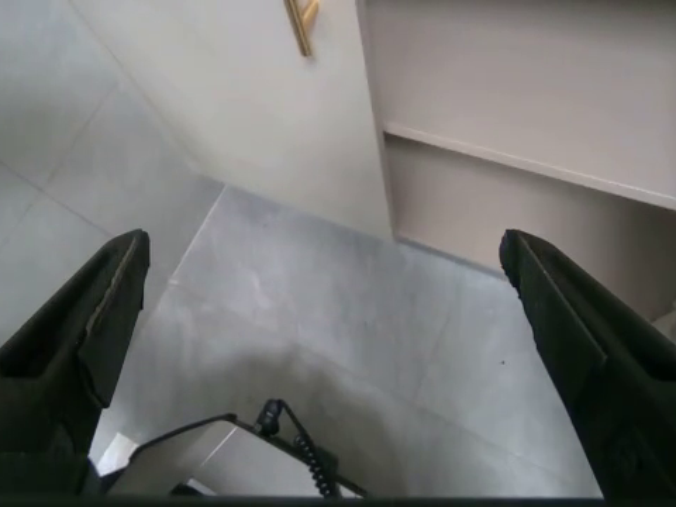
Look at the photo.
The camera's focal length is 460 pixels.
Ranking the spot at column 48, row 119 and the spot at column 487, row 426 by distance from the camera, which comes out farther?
spot at column 487, row 426
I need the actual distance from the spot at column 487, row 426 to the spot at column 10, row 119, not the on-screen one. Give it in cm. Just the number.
85.3
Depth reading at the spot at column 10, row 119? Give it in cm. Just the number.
55.5
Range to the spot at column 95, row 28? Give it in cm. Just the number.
55.3
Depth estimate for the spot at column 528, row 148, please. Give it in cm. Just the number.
52.4
